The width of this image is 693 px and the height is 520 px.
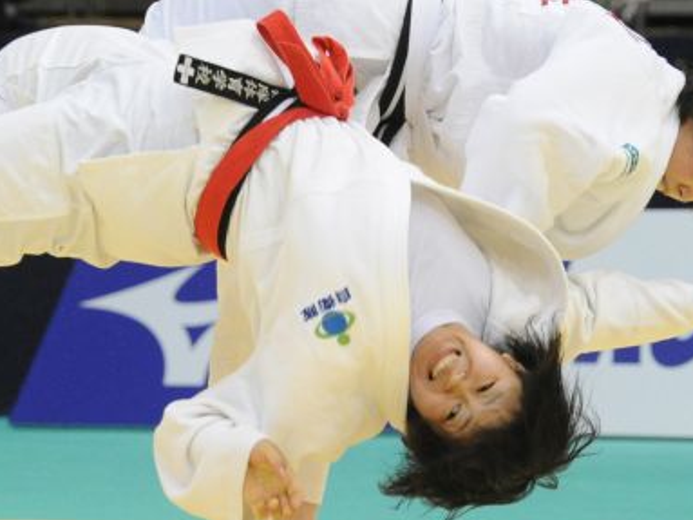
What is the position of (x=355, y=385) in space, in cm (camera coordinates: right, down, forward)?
(1, 16, 639)

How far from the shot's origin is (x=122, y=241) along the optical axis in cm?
699

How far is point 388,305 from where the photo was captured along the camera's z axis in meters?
6.32

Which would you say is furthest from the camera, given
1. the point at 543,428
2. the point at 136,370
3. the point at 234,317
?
the point at 136,370

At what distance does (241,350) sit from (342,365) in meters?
1.38

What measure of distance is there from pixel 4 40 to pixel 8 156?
809 centimetres

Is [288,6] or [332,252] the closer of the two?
[332,252]

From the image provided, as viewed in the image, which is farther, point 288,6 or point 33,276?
point 33,276

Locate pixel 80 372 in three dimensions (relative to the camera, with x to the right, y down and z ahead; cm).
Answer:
(-80, 34, 1460)

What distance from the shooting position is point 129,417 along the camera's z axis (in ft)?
47.5

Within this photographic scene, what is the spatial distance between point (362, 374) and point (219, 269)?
1.30 meters

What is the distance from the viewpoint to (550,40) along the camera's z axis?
317 inches

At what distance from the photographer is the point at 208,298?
14.3 metres

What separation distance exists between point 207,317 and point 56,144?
741 centimetres

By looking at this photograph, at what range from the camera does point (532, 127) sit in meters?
7.47

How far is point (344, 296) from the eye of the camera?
20.7ft

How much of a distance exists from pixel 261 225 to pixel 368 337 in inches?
14.2

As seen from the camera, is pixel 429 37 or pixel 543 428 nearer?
pixel 543 428

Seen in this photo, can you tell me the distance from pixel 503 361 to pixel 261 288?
40cm

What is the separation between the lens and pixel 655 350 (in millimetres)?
13505

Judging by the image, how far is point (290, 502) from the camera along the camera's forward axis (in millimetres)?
6254

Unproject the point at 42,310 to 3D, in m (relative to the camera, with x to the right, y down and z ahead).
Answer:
(-0.97, 0.16, 15.54)

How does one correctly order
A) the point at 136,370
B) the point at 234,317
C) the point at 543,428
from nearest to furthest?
the point at 543,428
the point at 234,317
the point at 136,370
